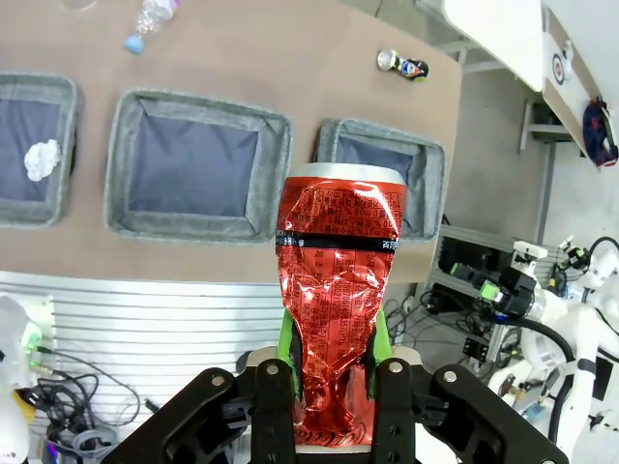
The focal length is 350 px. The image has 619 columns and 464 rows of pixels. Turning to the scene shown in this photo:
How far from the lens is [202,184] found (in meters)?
0.577

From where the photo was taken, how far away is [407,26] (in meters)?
1.780

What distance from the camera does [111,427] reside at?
701mm

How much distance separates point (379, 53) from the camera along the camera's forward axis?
2.263 ft

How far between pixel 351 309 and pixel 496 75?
284.1 cm

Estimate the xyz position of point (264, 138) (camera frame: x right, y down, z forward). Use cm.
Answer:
(-8.6, -17.5, 60.2)

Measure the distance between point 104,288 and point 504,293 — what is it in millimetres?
788

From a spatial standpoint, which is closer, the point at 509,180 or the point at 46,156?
the point at 46,156

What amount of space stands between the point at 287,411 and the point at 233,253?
56.3 centimetres

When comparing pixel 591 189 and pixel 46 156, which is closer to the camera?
pixel 46 156

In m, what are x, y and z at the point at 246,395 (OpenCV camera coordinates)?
(-0.021, 0.050, 0.101)

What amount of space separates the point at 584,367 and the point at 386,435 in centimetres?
65.2

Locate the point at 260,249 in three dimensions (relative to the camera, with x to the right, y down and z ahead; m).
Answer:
(-0.099, 0.024, 0.660)

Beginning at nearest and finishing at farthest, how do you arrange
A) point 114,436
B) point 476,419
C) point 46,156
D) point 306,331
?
point 476,419, point 306,331, point 46,156, point 114,436

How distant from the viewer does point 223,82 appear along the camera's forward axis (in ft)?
1.831

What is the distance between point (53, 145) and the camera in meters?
0.423

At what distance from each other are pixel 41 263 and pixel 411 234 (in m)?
0.761

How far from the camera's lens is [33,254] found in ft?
1.506

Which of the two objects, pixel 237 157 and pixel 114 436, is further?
pixel 114 436

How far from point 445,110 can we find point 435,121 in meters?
0.050

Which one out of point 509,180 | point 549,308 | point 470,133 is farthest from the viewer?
point 509,180

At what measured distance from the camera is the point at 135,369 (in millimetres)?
716

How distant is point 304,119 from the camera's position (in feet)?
2.112
